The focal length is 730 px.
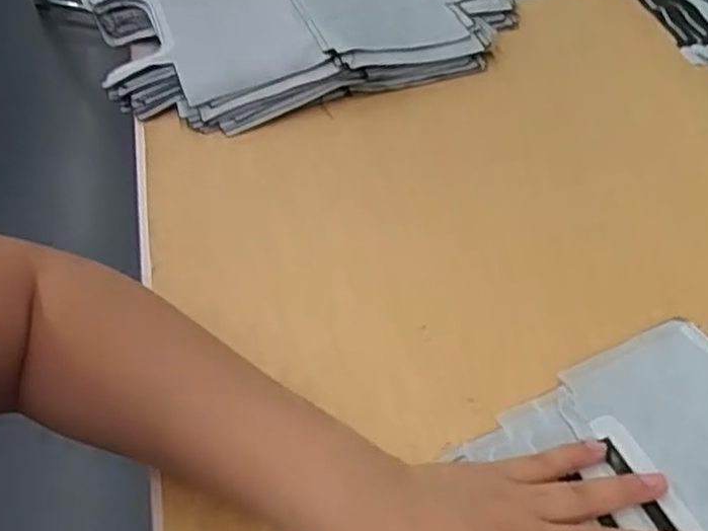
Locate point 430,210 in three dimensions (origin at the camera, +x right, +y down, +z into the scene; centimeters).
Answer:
(7.1, -5.2, 67.3)

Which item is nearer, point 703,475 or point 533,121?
point 703,475

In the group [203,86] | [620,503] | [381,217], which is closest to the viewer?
[620,503]

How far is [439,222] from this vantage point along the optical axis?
68.3 cm

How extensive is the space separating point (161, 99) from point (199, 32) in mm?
92

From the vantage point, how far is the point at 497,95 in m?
0.638

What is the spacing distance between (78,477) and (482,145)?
0.413 m

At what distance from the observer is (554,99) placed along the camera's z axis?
65.3cm

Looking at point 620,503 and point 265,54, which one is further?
point 265,54

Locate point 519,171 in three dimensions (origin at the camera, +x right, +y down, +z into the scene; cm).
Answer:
(15.3, -8.7, 67.1)

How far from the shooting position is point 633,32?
659mm

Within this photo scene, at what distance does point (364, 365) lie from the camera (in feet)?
2.353

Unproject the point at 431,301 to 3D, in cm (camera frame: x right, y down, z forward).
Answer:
(7.6, 3.4, 71.1)

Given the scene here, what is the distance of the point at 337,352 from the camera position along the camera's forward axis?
71.4 centimetres

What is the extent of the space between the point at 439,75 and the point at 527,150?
10.8cm

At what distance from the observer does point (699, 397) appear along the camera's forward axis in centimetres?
40.0

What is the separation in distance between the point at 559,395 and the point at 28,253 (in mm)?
293

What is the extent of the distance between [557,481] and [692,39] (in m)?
0.459

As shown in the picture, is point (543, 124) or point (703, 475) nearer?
point (703, 475)

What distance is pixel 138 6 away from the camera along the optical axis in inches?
27.76

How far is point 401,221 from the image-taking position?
2.216 feet

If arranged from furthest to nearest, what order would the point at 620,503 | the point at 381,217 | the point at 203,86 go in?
the point at 381,217, the point at 203,86, the point at 620,503

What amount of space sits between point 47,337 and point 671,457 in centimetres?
31.8
